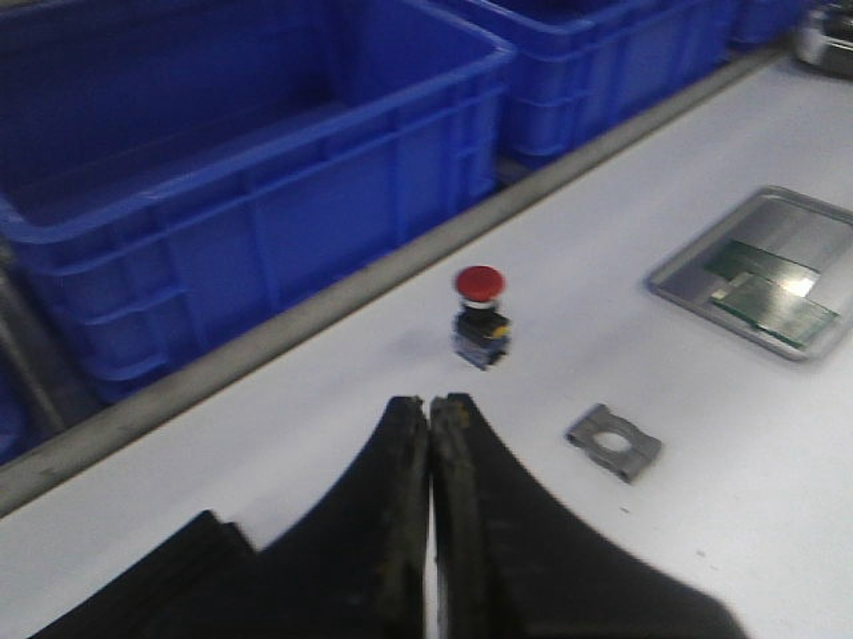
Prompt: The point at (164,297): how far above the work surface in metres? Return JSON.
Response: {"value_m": 0.104}

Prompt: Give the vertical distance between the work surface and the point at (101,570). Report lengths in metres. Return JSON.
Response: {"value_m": 0.000}

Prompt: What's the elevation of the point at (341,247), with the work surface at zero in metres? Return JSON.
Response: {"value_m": 0.064}

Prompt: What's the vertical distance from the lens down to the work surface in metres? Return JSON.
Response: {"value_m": 0.374}

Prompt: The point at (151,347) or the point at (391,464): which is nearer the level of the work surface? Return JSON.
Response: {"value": "point at (151,347)"}

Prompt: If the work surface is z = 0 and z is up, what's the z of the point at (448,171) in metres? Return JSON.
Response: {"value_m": 0.089}

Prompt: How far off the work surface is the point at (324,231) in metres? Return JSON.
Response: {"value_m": 0.090}

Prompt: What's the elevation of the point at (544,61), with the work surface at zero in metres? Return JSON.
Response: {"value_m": 0.152}

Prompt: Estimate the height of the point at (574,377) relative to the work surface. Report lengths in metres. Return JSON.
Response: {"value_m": 0.000}

